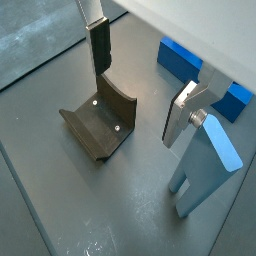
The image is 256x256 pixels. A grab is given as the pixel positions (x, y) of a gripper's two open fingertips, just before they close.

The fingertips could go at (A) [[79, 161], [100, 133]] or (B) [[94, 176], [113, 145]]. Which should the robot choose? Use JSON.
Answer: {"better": "A", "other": "slips"}

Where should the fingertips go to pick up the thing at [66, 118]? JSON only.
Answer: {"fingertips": [[69, 149], [94, 124]]}

